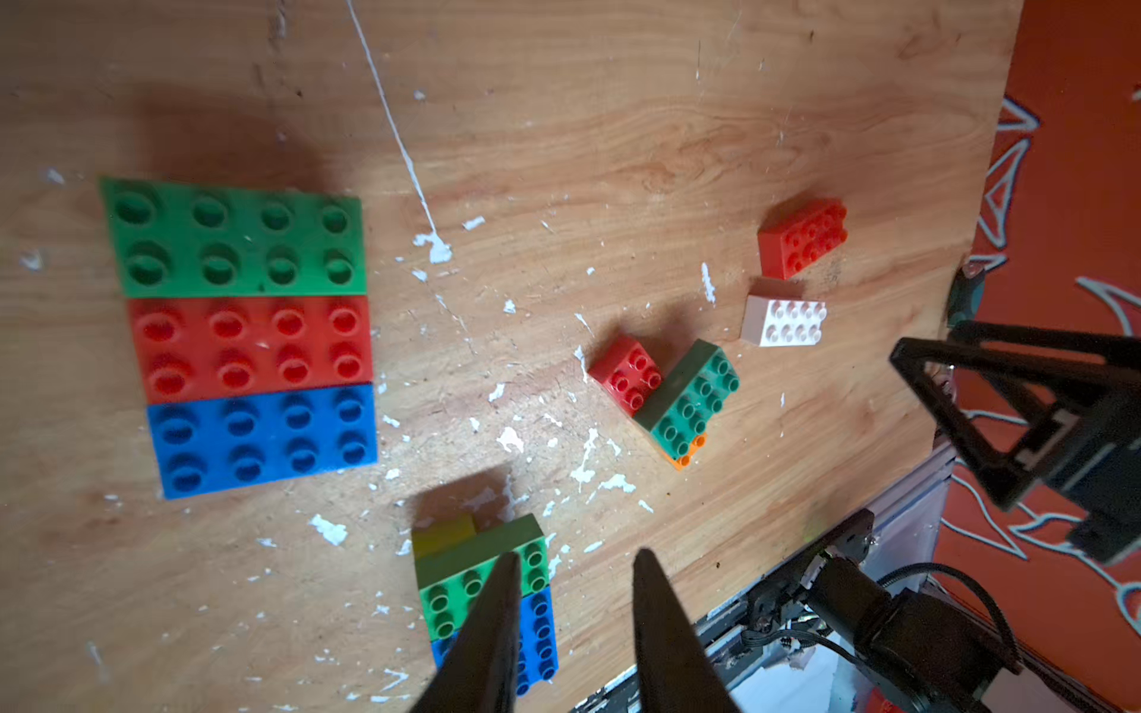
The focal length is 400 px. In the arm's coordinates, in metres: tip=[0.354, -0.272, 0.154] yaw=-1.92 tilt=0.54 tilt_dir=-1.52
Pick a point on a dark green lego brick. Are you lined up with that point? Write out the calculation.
Dark green lego brick: pixel (199, 241)
Where the gripper would land: (453, 386)
Offset right in the image ~ -0.078 m
Offset up in the image ~ 0.072 m
Image right, in the arm's axes = (cos(yaw), sin(yaw)) = (cos(-1.92), sin(-1.92)) = (-0.342, -0.940)
Image up, in the arm's axes = (-sin(yaw), cos(yaw)) = (0.940, -0.342)
Move = offset right * image right + offset up * image up = -0.078 * (-0.342, -0.940) + 0.072 * (0.940, -0.342) = (0.094, 0.049) m
Target = tip + move = (0.354, -0.272) + (0.094, 0.049) = (0.448, -0.223) m
Distance to move = sqrt(0.094**2 + 0.049**2) = 0.106 m
Lined up (within 0.02 m)? 0.106 >= 0.02, so no
